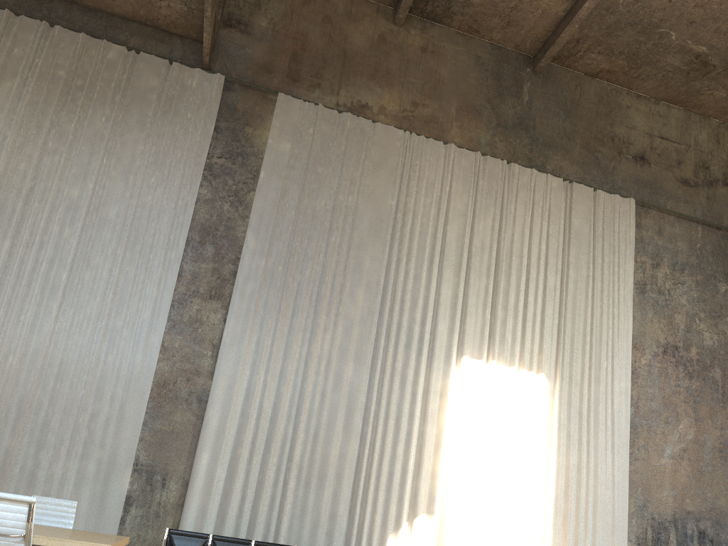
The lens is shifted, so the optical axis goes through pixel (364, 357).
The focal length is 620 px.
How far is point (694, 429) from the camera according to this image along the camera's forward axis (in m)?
12.5

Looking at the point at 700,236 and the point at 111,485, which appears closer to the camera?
the point at 111,485

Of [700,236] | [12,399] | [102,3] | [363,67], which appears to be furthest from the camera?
[700,236]

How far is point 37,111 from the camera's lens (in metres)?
10.2

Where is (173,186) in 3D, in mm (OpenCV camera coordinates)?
(-3218, -2891, 10571)

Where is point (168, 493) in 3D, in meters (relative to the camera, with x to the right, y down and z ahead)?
(-2.99, 2.09, 9.58)

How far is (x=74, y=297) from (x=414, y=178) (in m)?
6.37

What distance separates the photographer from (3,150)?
992 cm

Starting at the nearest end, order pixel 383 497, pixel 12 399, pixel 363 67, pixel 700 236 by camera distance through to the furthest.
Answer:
pixel 12 399 < pixel 383 497 < pixel 363 67 < pixel 700 236

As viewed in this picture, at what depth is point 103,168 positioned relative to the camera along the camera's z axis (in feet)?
33.9

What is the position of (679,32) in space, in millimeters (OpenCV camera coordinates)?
(6298, -6495, 12480)

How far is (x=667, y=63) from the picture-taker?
43.6 feet

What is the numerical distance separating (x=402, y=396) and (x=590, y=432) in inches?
146

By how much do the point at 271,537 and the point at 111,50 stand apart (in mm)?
8711

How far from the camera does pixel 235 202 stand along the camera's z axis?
36.0ft

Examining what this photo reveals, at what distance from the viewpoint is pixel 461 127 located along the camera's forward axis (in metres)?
12.7

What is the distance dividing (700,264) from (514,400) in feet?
18.7

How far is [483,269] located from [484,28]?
5357 millimetres

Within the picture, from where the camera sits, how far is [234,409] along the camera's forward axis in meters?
9.95

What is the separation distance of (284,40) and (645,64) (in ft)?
25.2

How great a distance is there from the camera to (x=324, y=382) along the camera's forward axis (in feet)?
34.4
